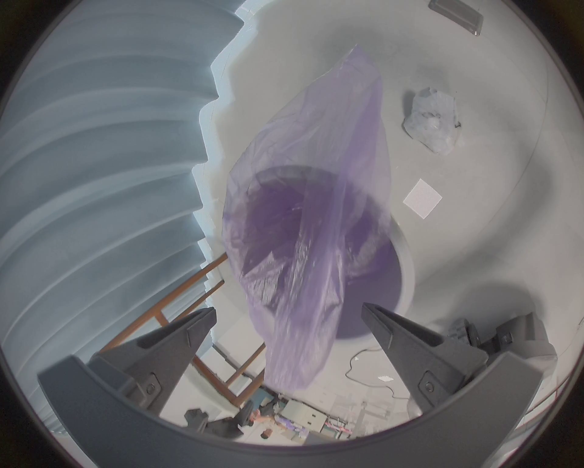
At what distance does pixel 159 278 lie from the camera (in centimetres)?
58.8

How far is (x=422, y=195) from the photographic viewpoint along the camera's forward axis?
0.250 m

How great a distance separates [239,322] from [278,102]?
128.7cm

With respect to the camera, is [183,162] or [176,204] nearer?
[183,162]

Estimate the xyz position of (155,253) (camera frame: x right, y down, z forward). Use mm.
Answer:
(-530, 74, 494)

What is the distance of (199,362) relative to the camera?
0.393 m

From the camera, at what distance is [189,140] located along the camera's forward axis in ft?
1.314

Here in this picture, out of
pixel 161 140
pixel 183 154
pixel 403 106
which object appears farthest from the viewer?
pixel 183 154

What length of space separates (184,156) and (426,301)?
31.90 inches

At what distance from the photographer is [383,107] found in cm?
21.9

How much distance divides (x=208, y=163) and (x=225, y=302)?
914 mm

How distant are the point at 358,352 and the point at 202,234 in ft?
2.717

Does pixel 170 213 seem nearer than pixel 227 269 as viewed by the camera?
Yes

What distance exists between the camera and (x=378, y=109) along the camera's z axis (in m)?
0.224

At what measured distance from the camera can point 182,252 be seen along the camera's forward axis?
0.712 meters

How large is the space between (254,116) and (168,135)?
264 mm

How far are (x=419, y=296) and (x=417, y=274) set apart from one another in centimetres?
7.4

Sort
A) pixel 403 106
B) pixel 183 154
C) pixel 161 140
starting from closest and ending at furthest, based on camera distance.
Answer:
1. pixel 403 106
2. pixel 161 140
3. pixel 183 154

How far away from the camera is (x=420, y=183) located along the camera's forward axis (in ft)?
0.798

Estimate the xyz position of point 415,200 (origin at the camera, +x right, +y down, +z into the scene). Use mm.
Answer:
(248, -69, 260)

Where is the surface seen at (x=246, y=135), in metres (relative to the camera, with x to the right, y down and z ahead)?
(-0.126, -0.278, 0.389)

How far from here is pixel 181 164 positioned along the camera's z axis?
0.395 metres
